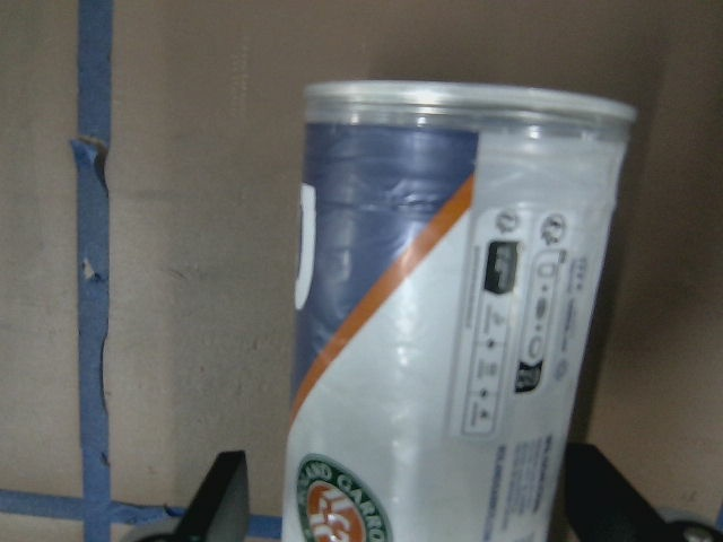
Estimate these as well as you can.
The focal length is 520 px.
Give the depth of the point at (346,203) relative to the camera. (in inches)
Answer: 4.2 in.
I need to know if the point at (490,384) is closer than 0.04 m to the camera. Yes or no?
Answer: No.
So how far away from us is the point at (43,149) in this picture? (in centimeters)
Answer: 16.2 cm.
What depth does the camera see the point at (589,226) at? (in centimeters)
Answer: 10.2 cm.
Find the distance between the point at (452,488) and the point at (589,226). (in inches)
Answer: 2.4 in.
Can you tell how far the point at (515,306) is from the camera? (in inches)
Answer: 3.9 in.
